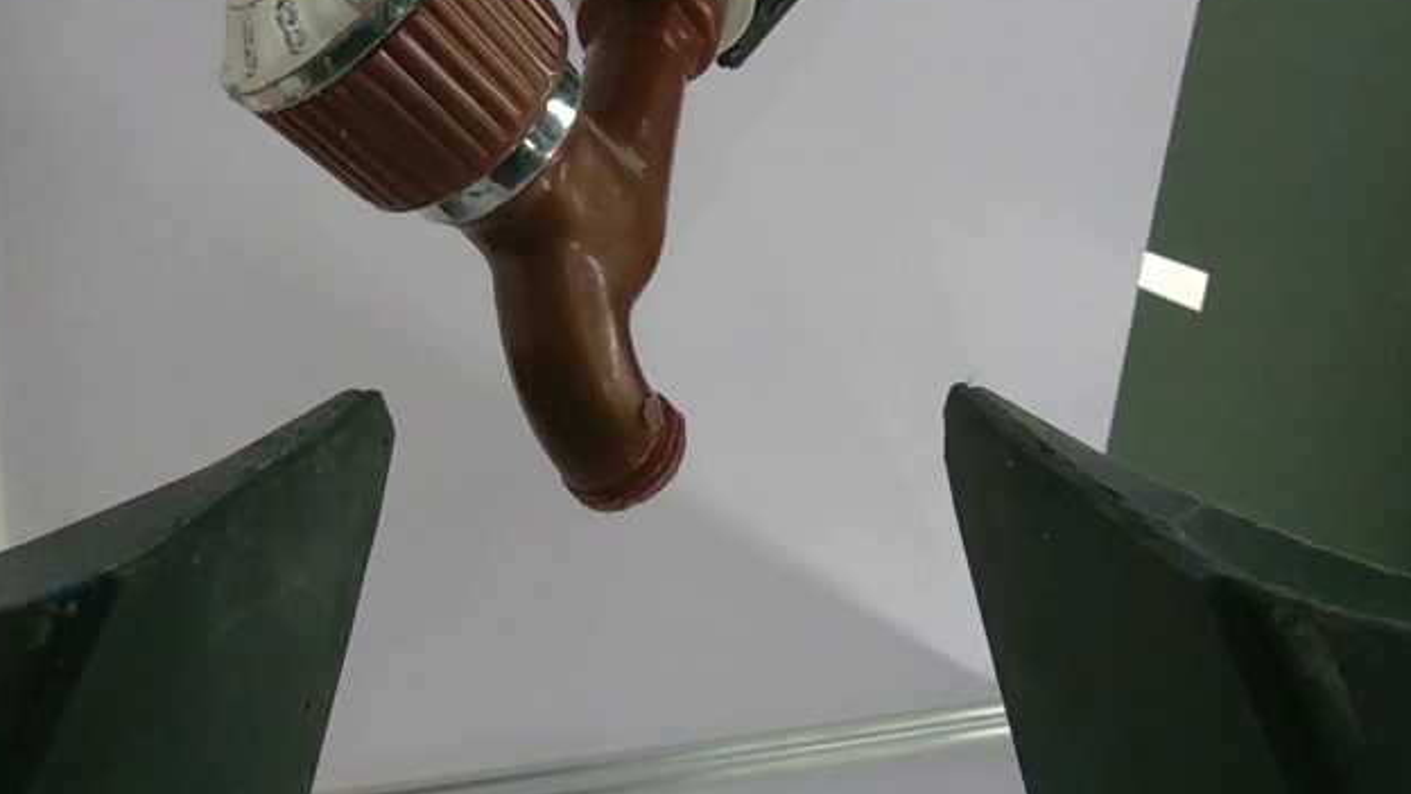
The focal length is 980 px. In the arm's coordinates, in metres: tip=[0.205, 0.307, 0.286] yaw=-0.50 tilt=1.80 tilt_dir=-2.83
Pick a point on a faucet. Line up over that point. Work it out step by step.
Faucet: at (394, 30)
Where the gripper would land: (661, 405)
Error right in the image ≈ 0.024 m (measured parallel to the ground, though from here the point appears left of the landing spot)
Error up in the image ≈ -0.051 m (measured parallel to the ground, though from here the point appears above the landing spot)
Image right, in the arm's axes = (cos(yaw), sin(yaw)) = (cos(-0.50), sin(-0.50)) = (0.878, -0.479)
Image up, in the arm's axes = (-sin(yaw), cos(yaw)) = (0.479, 0.878)
Move = error right · image right + error up · image up = 0.024 · (0.878, -0.479) + (-0.051) · (0.479, 0.878) = (-0.003, -0.056) m
Target = tip + move = (0.205, 0.307) + (-0.003, -0.056) = (0.202, 0.251) m
Length of the move = √((-0.003)² + (-0.056)²) = 0.056 m
Lined up before moving (within 0.02 m)? 0.056 ≥ 0.02, so no
